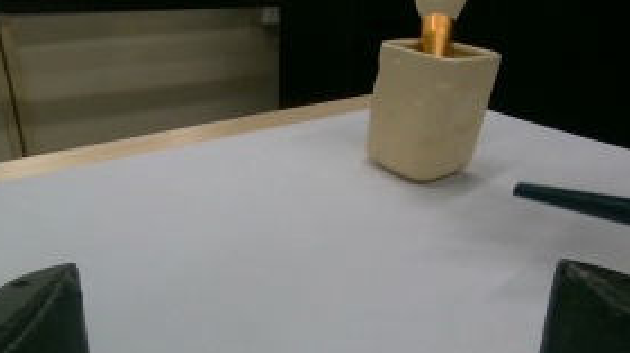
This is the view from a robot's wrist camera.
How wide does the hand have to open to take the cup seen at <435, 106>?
Roughly 9.8 cm
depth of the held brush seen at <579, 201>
Roughly 31.0 cm
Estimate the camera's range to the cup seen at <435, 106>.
Roughly 39.7 cm
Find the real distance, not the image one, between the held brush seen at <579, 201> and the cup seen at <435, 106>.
Roughly 13.7 cm
